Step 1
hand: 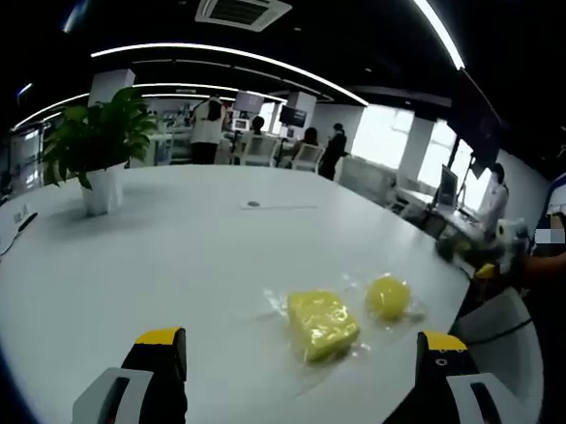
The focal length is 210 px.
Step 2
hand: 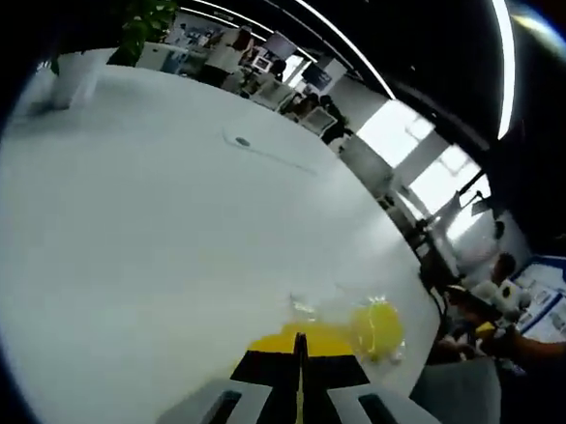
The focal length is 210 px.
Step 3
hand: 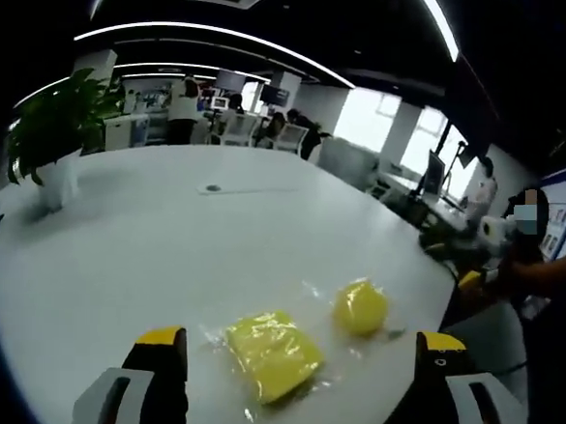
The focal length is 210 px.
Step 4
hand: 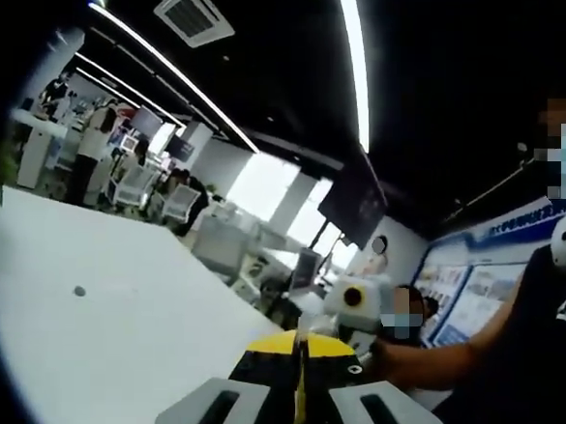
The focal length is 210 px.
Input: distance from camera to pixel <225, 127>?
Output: 550.3 cm.
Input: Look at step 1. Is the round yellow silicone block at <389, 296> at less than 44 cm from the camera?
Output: Yes.
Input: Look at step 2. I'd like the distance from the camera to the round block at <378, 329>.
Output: 19.8 cm.
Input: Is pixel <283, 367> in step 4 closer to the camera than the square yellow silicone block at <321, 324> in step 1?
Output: Yes.
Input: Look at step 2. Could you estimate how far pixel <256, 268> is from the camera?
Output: 22.3 cm.
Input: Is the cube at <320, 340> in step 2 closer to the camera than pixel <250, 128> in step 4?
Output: Yes.
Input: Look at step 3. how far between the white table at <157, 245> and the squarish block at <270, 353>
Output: 25.1 cm.
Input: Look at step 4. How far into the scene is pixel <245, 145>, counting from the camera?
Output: 575.8 cm.
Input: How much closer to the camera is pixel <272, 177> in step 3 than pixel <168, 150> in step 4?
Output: 221.8 cm.
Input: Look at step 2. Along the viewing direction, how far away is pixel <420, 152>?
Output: 384.6 cm.
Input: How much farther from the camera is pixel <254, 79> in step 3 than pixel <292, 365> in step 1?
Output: 573.2 cm.
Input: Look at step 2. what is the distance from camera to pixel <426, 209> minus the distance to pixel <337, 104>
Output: -183.6 cm.
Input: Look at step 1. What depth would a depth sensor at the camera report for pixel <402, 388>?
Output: 15.2 cm.
